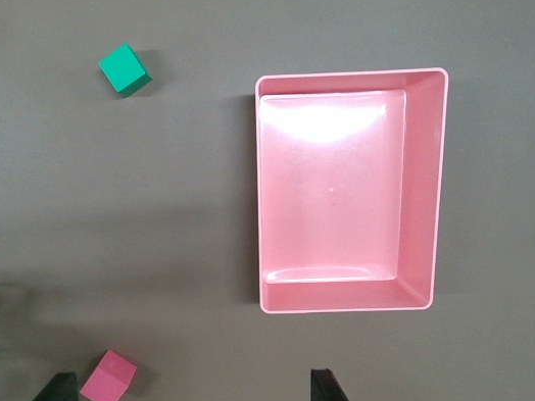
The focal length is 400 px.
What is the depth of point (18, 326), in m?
0.694
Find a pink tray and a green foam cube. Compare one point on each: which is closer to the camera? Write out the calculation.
Pink tray: at (351, 141), depth ≈ 60.3 cm
Green foam cube: at (122, 66), depth ≈ 54.7 cm
Compare the depths: 54.7 < 60.3
Closer: green foam cube
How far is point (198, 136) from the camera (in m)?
0.613
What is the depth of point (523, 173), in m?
0.605
